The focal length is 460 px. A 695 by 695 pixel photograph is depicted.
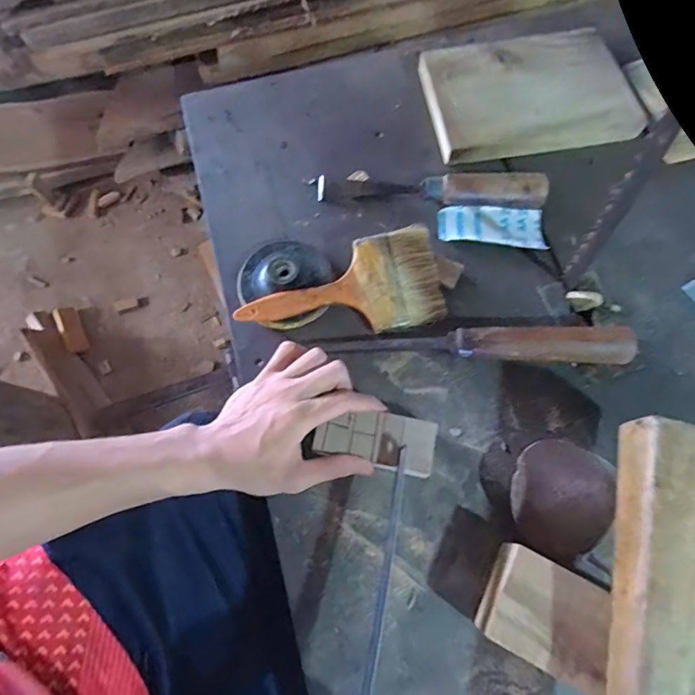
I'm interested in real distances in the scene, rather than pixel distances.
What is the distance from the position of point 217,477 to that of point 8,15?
1429mm

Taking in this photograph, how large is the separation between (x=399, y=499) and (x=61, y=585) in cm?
26.9

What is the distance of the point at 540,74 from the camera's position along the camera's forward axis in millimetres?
509

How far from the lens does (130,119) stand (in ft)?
4.004

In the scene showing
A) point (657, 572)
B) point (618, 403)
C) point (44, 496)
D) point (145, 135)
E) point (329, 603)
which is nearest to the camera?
point (657, 572)

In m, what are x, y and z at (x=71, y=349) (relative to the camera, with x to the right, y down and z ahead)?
(-0.697, 0.006, 1.177)

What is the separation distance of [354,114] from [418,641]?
0.513 metres

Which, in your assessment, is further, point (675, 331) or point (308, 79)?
point (308, 79)

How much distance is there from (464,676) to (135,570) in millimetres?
276

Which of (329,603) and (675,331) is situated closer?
(329,603)

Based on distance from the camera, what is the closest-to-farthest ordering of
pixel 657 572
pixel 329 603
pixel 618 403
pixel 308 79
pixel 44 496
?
pixel 657 572, pixel 44 496, pixel 329 603, pixel 618 403, pixel 308 79

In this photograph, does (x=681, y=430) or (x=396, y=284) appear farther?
(x=396, y=284)

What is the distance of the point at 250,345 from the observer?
1.441 feet

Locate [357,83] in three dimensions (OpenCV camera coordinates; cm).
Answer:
(1.2, -30.4, 53.7)

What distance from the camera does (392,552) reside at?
37.1 centimetres

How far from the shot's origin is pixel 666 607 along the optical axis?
0.930ft

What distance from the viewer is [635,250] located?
0.452m

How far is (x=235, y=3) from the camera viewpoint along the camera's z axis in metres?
1.107

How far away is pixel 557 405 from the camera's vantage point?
408mm

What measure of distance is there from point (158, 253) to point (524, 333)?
114.1cm

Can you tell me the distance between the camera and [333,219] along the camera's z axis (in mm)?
478

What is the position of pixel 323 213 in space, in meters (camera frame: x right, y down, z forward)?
(-0.025, -0.138, 0.481)

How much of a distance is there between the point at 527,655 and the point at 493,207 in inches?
15.11
